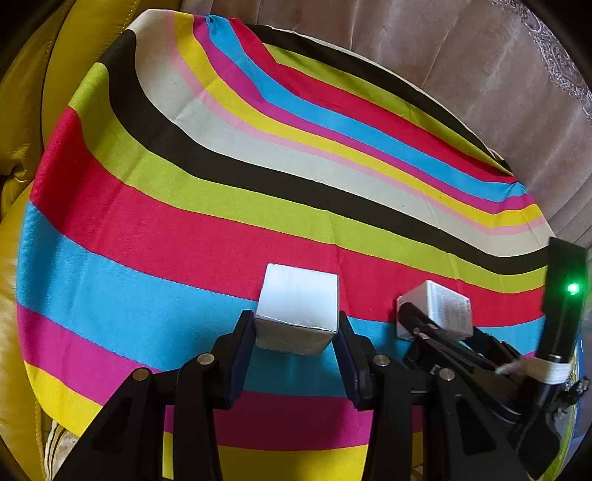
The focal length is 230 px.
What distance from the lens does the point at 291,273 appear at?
11.6 centimetres

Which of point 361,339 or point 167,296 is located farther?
point 167,296

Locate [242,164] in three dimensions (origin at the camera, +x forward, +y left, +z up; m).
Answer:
(0.227, 0.053, 0.098)

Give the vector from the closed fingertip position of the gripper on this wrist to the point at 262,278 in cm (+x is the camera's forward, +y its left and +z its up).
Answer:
(3.9, 2.2, 1.8)

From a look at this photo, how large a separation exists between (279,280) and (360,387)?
64mm

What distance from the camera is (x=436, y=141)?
41.1 centimetres

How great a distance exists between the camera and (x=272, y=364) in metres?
0.139

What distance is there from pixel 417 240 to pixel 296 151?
0.192 meters

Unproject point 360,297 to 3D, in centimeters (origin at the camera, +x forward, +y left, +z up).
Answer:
(18.6, -5.8, -3.5)

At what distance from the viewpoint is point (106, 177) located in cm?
13.6

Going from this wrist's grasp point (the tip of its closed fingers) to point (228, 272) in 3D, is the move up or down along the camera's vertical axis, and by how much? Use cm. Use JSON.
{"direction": "up", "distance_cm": 2.2}

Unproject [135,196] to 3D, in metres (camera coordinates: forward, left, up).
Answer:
(0.158, 0.134, 0.051)

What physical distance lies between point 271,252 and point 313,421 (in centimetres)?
13.3

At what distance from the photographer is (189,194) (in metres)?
0.186

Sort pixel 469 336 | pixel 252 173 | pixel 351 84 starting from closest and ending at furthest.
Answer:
pixel 469 336
pixel 252 173
pixel 351 84

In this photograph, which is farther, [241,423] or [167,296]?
[167,296]

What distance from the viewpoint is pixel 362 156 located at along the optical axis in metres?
0.326

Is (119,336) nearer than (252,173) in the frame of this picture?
Yes

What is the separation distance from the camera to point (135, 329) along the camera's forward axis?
0.397 ft

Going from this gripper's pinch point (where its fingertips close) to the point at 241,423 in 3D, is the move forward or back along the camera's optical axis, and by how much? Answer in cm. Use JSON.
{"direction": "back", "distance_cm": 1.8}

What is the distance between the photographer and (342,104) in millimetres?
373

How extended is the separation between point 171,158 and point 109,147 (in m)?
0.067

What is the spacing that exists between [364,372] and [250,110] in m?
0.340

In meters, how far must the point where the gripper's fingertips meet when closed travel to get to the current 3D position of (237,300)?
0.046

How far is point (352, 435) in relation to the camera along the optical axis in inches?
4.84

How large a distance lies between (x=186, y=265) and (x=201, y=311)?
0.121 feet

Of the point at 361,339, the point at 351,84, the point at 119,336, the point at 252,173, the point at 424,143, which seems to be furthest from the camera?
the point at 424,143
